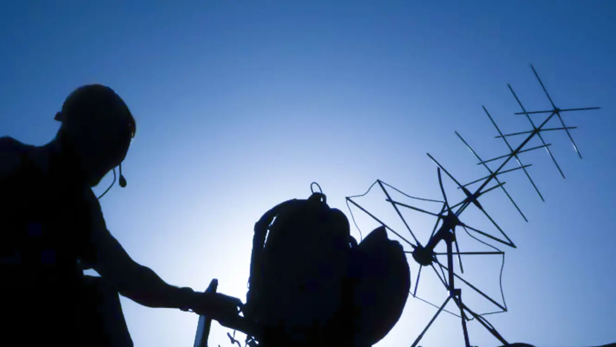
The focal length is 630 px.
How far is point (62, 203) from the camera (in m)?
1.641
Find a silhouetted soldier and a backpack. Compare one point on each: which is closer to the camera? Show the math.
Silhouetted soldier: pixel (37, 258), depth ~ 148.6 cm
Backpack: pixel (322, 280), depth ~ 180.1 cm
Depths: 148.6 < 180.1
Closer to the camera: silhouetted soldier
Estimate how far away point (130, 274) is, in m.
1.940
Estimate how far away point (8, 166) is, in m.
1.561
